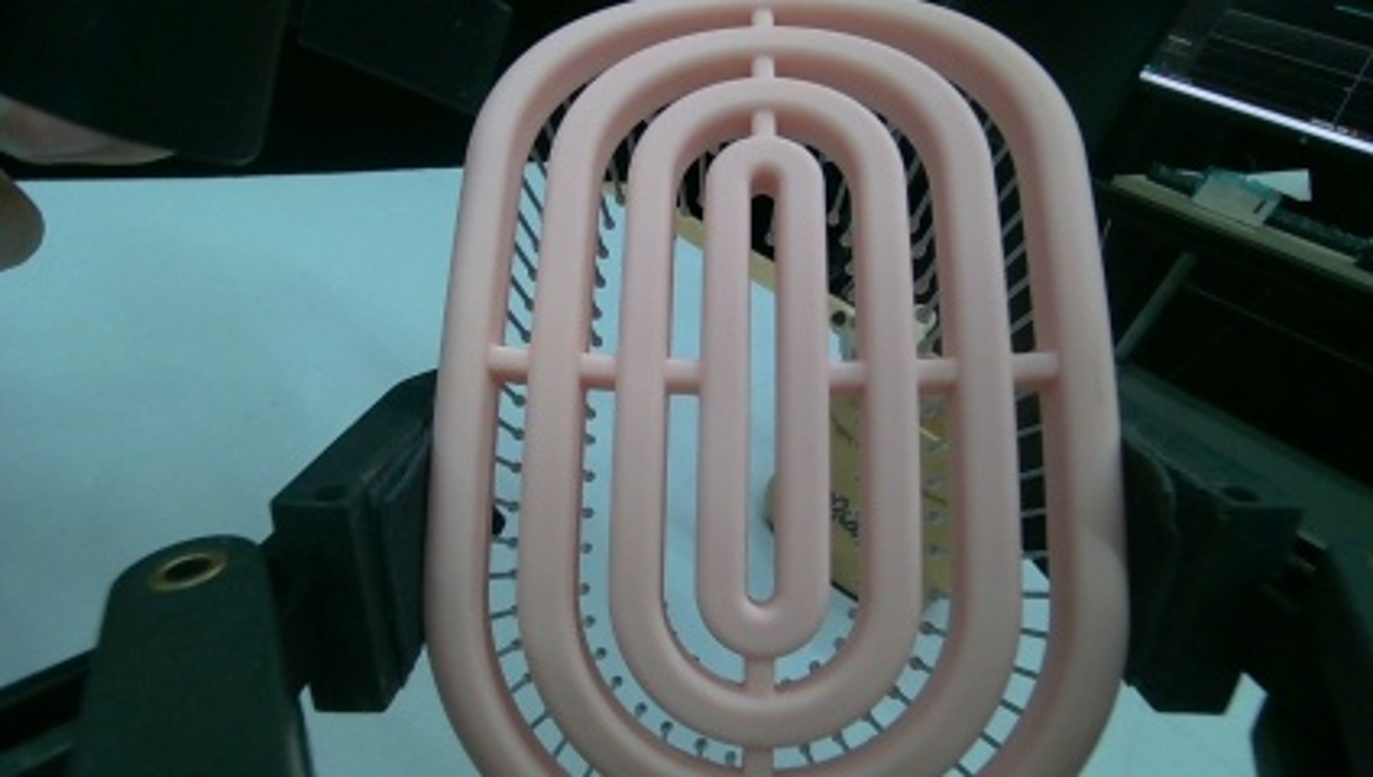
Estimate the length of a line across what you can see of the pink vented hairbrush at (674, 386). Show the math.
Physical size ≈ 6.5 cm
Opposite edges: (438, 386), (1112, 386)
Size in the image = 1112 - 438 = 674 px
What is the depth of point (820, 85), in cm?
8.6
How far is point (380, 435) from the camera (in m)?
0.071
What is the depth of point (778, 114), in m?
0.082
